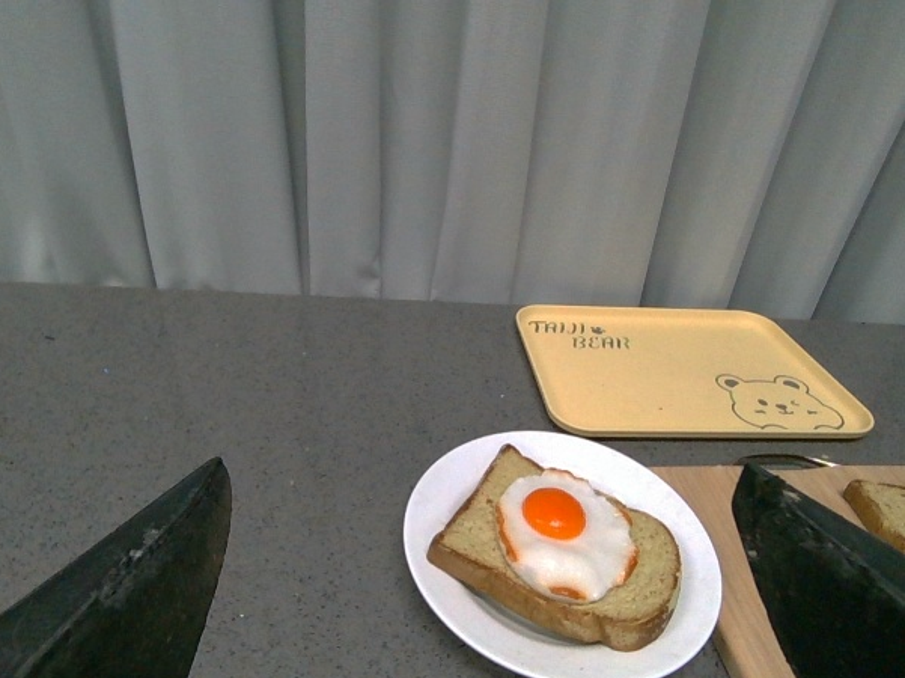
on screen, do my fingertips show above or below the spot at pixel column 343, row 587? above
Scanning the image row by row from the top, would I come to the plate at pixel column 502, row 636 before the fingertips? no
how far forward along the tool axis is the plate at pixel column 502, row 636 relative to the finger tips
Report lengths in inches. 5.5 in
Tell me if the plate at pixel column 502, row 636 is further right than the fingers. yes
